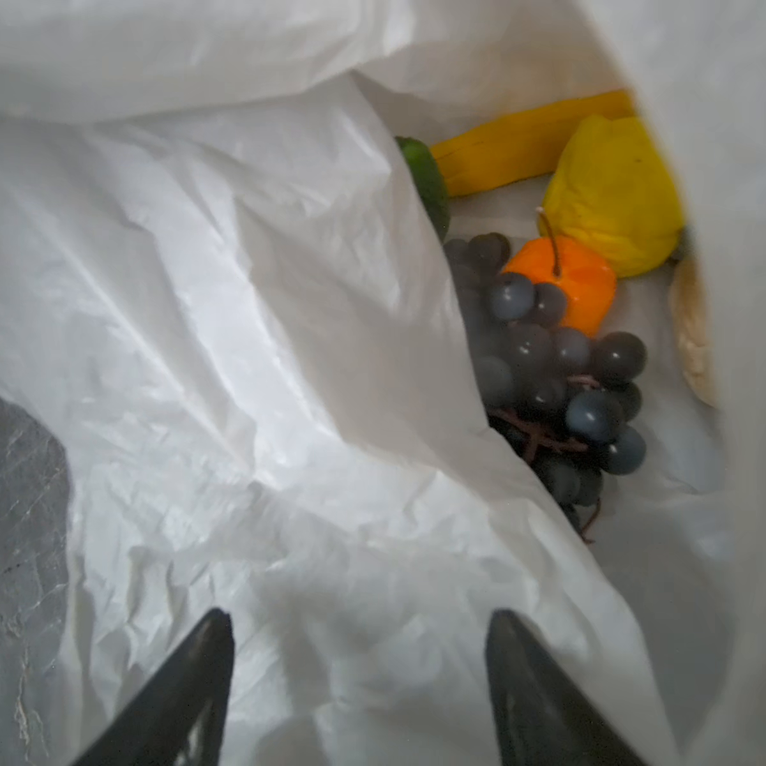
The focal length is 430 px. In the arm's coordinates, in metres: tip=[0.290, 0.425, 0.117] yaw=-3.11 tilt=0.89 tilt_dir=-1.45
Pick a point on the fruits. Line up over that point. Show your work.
Fruits: at (564, 311)
Where the gripper would land: (383, 608)
Offset right in the image ~ 0.082 m
Offset up in the image ~ 0.106 m
Image right, in the arm's axes = (cos(yaw), sin(yaw)) = (cos(-3.11), sin(-3.11)) = (-1.000, -0.032)
Image up, in the arm's axes = (-sin(yaw), cos(yaw)) = (0.032, -1.000)
Move = offset right * image right + offset up * image up = 0.082 * (-1.000, -0.032) + 0.106 * (0.032, -1.000) = (-0.079, -0.109) m
Target = tip + move = (0.290, 0.425) + (-0.079, -0.109) = (0.211, 0.316) m
Distance to move = sqrt((-0.079)**2 + (-0.109)**2) = 0.135 m
Lined up already (within 0.02 m)? 0.135 >= 0.02, so no
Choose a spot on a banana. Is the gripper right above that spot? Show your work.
Banana: at (518, 145)
Where the gripper would land: (383, 608)
Offset right in the image ~ 0.082 m
Offset up in the image ~ 0.214 m
Image right, in the arm's axes = (cos(yaw), sin(yaw)) = (cos(-3.11), sin(-3.11)) = (-1.000, -0.032)
Image up, in the arm's axes = (-sin(yaw), cos(yaw)) = (0.032, -1.000)
Move = offset right * image right + offset up * image up = 0.082 * (-1.000, -0.032) + 0.214 * (0.032, -1.000) = (-0.075, -0.217) m
Target = tip + move = (0.290, 0.425) + (-0.075, -0.217) = (0.215, 0.208) m
Distance to move = sqrt((-0.075)**2 + (-0.217)**2) = 0.230 m
Lined up (within 0.02 m)? 0.230 >= 0.02, so no
